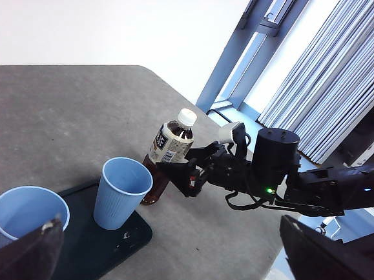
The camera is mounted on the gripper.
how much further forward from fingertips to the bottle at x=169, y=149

Approximately 38.4 cm.

